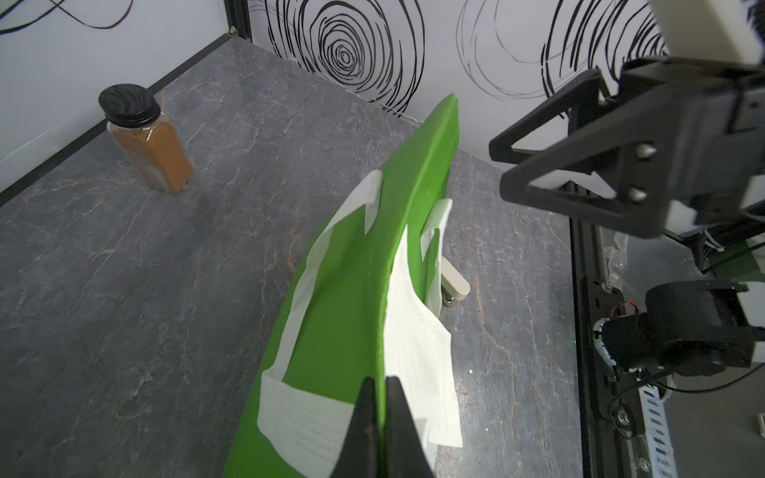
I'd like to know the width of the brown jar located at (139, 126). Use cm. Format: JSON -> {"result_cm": 5.5}
